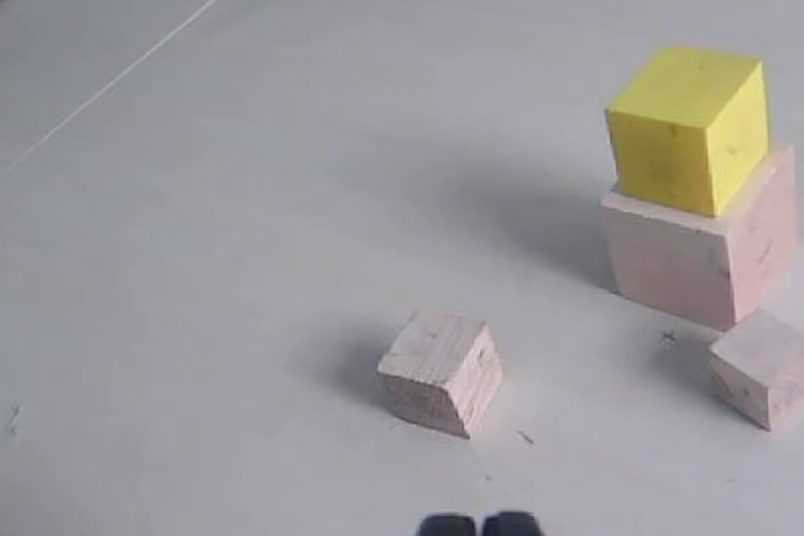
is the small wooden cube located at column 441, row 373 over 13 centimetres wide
Nope
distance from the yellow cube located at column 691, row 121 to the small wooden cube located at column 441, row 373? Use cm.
19.0 centimetres
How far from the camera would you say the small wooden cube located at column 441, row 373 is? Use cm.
55.0 centimetres
